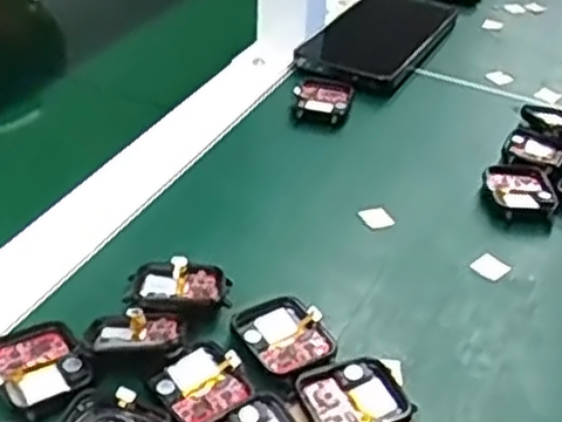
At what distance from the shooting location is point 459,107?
1.921 ft

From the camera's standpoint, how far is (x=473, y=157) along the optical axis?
54.7cm

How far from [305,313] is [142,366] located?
80 mm

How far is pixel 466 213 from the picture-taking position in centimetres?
47.5

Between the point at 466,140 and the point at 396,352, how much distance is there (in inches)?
8.94

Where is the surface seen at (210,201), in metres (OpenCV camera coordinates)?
(-0.039, -0.006, 0.456)

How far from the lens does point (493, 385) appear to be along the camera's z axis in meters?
0.37

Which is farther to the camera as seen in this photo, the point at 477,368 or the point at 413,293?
the point at 413,293

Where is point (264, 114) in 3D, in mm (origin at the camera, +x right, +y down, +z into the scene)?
(-11, -63, 535)

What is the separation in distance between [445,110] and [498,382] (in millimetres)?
259

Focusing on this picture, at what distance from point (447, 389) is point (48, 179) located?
0.68 meters

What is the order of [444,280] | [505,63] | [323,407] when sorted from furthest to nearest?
1. [505,63]
2. [444,280]
3. [323,407]

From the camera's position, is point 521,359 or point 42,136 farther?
point 42,136

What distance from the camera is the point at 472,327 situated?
394mm

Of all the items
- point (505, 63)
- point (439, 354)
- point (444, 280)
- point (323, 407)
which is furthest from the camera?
point (505, 63)

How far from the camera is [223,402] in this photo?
1.116 feet

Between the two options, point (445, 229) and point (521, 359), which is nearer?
point (521, 359)

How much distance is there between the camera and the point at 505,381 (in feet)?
1.21

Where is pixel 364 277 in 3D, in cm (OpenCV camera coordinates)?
(4.2, 3.3, 41.7)

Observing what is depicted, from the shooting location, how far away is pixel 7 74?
1.43 metres

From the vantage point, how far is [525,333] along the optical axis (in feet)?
1.29

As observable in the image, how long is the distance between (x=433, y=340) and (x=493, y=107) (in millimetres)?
249

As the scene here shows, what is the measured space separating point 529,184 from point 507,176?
0.01 m
